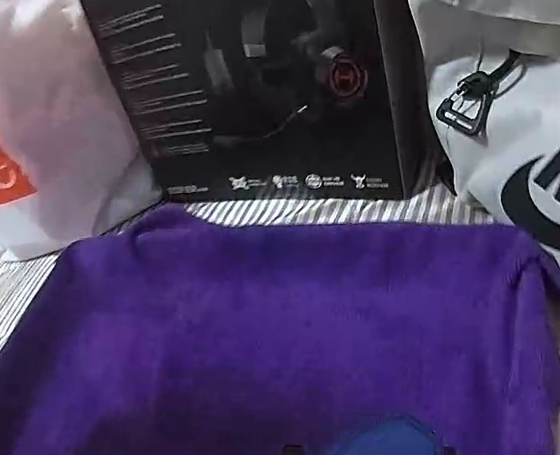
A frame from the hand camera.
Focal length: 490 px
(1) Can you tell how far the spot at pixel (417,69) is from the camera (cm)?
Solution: 31.0 cm
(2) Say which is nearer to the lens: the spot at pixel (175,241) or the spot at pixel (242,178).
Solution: The spot at pixel (175,241)
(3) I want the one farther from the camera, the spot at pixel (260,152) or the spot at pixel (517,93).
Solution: The spot at pixel (260,152)
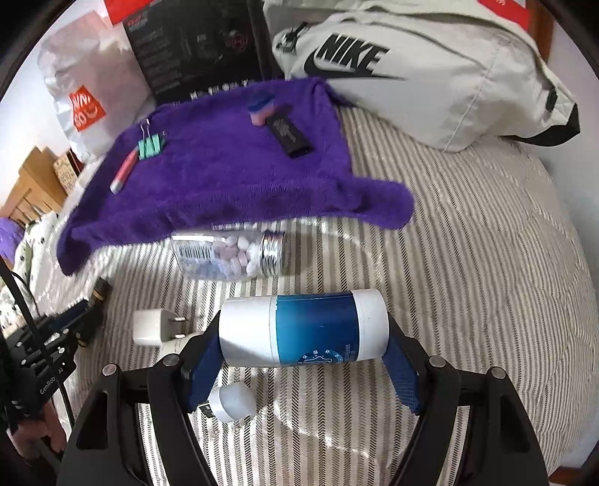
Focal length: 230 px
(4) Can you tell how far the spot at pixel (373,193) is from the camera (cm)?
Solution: 14.7 cm
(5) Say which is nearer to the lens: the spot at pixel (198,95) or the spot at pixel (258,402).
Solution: The spot at pixel (258,402)
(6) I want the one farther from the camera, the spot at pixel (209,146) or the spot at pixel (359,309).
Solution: The spot at pixel (209,146)
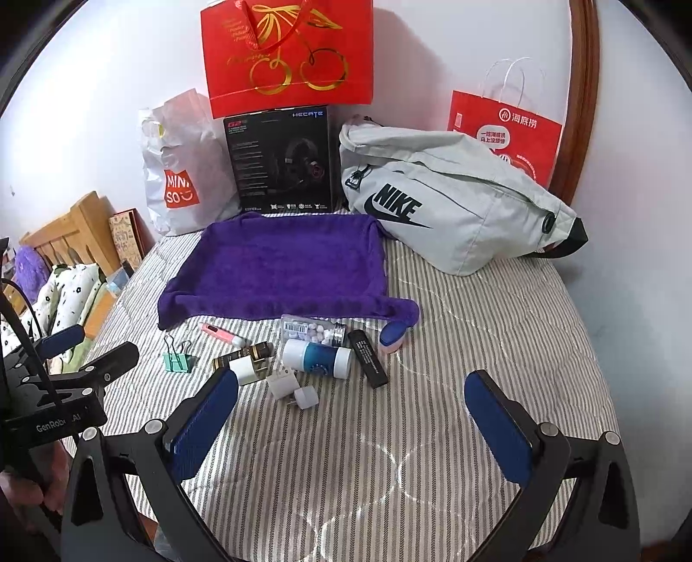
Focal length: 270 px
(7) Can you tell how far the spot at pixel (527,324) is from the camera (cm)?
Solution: 34.6 cm
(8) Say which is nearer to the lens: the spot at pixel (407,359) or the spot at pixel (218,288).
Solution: The spot at pixel (407,359)
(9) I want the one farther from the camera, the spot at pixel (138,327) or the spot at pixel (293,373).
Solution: The spot at pixel (138,327)
